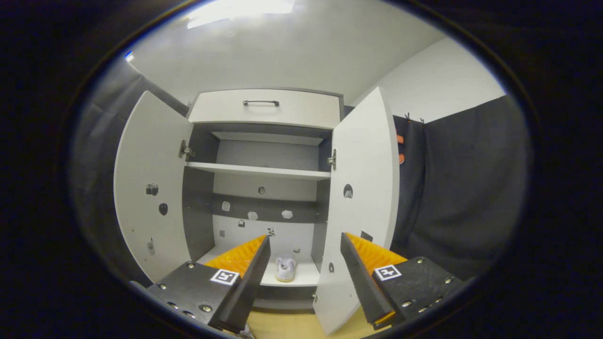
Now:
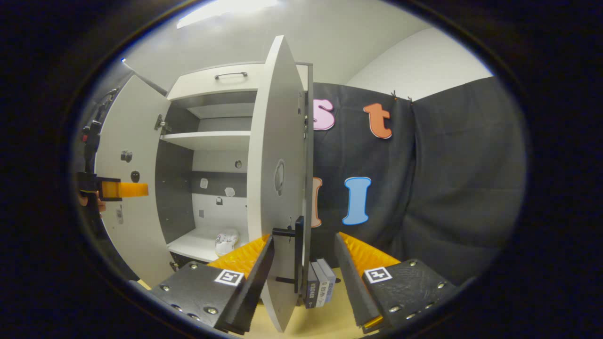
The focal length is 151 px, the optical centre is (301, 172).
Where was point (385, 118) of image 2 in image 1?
[399, 143]
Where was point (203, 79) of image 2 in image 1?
[230, 103]
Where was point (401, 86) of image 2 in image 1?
[413, 107]
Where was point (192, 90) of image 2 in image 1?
[217, 114]
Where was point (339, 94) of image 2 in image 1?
hidden
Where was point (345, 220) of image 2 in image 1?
hidden
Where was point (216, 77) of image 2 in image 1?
[245, 103]
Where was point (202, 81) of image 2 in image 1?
[229, 105]
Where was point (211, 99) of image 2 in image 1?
[238, 126]
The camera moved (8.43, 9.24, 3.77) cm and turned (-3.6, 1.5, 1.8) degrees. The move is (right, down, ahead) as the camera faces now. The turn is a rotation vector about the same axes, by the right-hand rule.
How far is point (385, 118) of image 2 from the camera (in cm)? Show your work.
Match in image 1: (399, 143)
Lens distortion: too large to triangulate
Depth by eye ≈ 78.5 cm
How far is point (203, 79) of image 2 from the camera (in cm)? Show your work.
Match in image 1: (230, 103)
Lens distortion: too large to triangulate
Depth by eye ≈ 33.8 cm
